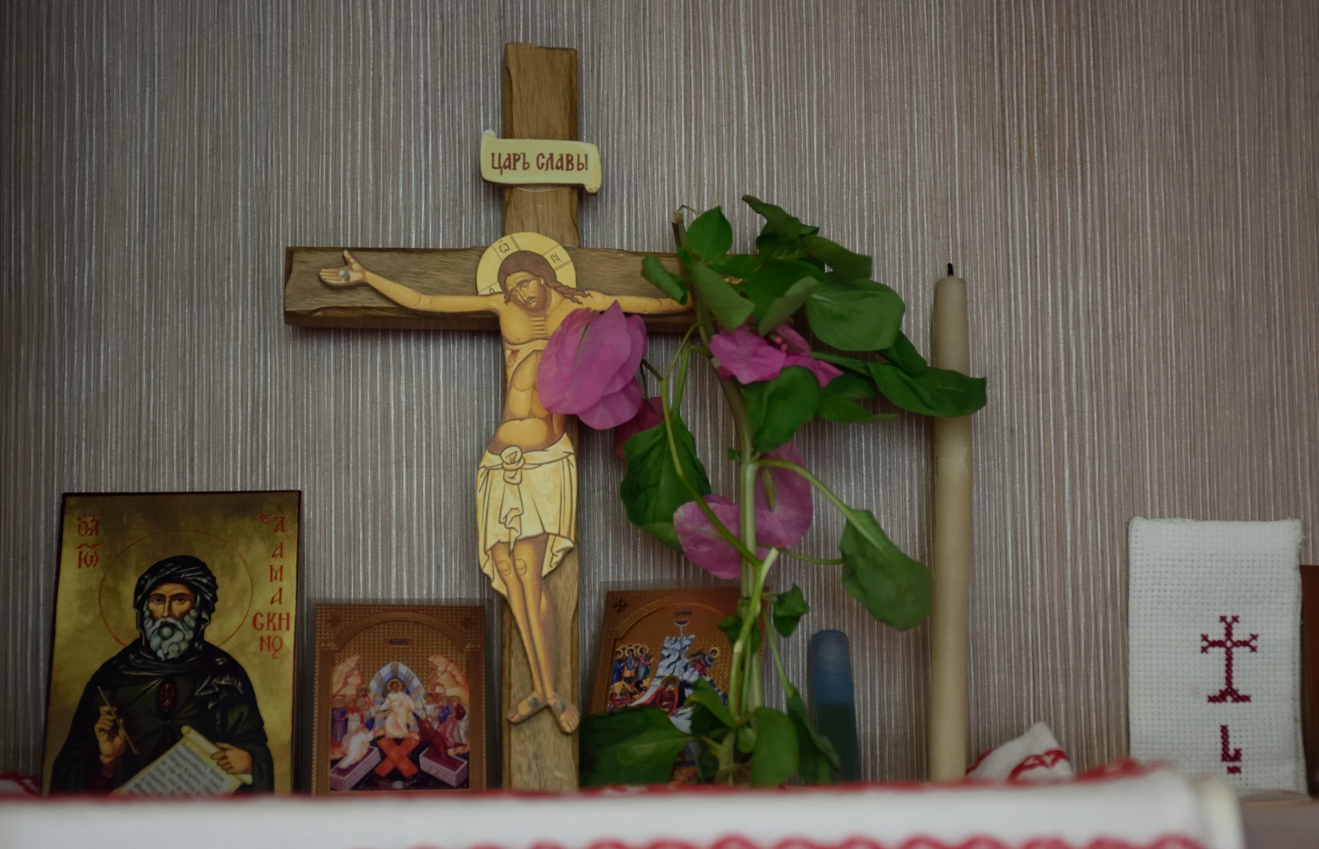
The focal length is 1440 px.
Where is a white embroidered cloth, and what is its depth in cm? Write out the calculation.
Location: (1216, 650)
Edges: (1203, 523), (1240, 792)
Size in the image = √((1240 − 1203)² + (792 − 523)²) = 272 px
True size ≈ 10.1 cm
Distance = focal length × true size ÷ size in the image = 1440 × 10.1 ÷ 272 = 53.5 cm
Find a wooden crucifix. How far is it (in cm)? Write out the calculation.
Location: (526, 428)
Edges: (505, 49), (542, 787)
Size in the image = √((542 − 505)² + (787 − 49)²) = 739 px
True size ≈ 25.3 cm
Distance = focal length × true size ÷ size in the image = 1440 × 25.3 ÷ 739 = 49.3 cm
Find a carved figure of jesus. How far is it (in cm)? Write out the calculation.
Location: (522, 447)
Edges: (502, 241), (566, 731)
Size in the image = √((566 − 502)² + (731 − 241)²) = 494 px
True size ≈ 16.8 cm
Distance = focal length × true size ÷ size in the image = 1440 × 16.8 ÷ 494 = 49.0 cm
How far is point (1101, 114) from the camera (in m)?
0.564
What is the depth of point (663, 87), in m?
0.545
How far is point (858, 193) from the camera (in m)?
0.550
